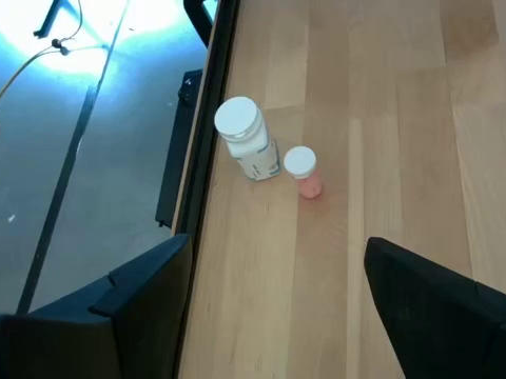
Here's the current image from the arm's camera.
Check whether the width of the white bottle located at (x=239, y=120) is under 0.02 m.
No
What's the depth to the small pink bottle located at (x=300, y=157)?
It's roughly 0.282 m from the lens.
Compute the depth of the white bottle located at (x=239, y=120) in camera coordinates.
About 0.290 m.
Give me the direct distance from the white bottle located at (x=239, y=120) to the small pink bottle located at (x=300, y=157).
About 0.060 m apart.
